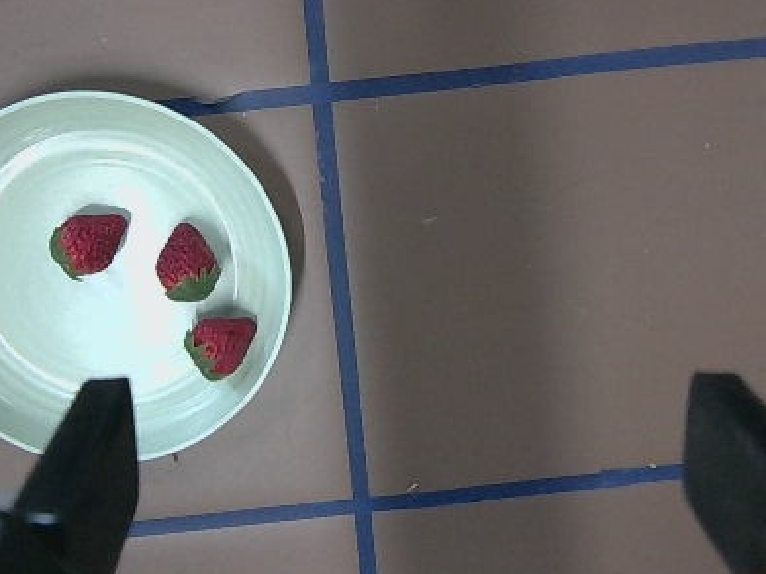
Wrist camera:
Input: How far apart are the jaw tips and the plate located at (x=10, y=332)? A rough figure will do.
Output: 36 cm
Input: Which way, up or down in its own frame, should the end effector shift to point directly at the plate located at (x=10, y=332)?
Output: down
